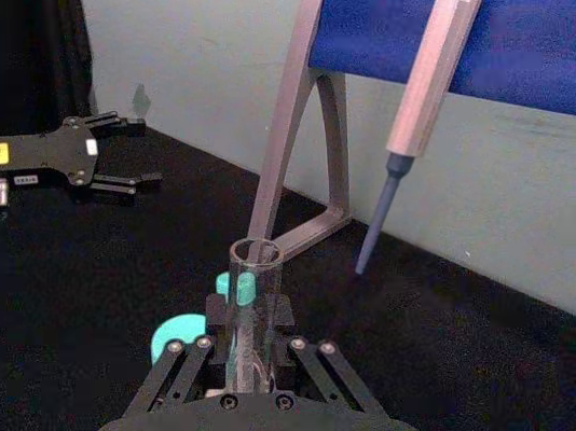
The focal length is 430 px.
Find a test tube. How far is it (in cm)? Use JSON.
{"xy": [250, 365], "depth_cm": 14.0}
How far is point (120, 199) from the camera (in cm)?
35.7
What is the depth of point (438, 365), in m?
0.327
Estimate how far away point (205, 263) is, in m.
0.444
